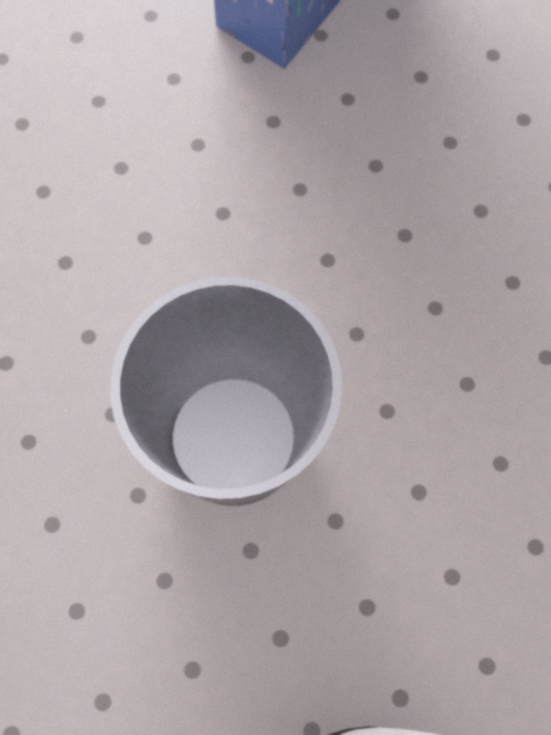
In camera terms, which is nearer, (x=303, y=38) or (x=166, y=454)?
(x=166, y=454)

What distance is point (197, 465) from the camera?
16.28 inches

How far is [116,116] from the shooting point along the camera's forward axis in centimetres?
46.4

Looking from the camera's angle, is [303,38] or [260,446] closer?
[260,446]

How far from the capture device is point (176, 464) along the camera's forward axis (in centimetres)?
40.7

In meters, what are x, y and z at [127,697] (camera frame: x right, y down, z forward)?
(-0.054, 0.120, 0.391)

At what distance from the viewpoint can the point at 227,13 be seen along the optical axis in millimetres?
462

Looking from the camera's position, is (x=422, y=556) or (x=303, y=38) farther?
(x=303, y=38)

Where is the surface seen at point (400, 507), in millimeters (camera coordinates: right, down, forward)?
(48, 54, 413)

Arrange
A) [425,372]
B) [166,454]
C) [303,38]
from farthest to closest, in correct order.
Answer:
[303,38], [425,372], [166,454]

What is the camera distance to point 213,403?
421 millimetres

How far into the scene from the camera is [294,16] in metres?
0.44

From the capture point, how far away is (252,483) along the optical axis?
0.41 metres

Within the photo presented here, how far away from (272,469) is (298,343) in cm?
6.3

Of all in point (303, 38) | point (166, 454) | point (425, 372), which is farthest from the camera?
point (303, 38)

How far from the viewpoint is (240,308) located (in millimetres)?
373

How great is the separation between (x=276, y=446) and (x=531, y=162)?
0.17 meters

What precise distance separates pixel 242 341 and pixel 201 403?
3.9 cm

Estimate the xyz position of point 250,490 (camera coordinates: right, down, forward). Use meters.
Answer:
(-0.008, 0.039, 0.338)

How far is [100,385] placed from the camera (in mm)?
427

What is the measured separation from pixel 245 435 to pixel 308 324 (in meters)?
0.08

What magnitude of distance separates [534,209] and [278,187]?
0.356ft

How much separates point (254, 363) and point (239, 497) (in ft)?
0.27
